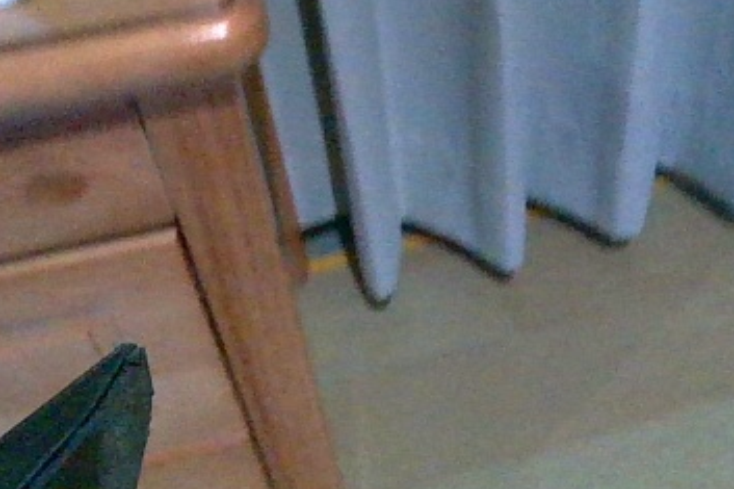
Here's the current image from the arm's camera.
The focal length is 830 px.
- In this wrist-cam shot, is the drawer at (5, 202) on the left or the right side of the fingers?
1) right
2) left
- 2) left
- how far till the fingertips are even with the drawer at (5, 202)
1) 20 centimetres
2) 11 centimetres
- 1) 20 centimetres
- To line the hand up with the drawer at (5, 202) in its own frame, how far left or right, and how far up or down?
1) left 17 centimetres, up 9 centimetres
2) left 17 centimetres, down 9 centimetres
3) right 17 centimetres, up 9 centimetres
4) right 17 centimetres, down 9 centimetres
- 2) left 17 centimetres, down 9 centimetres
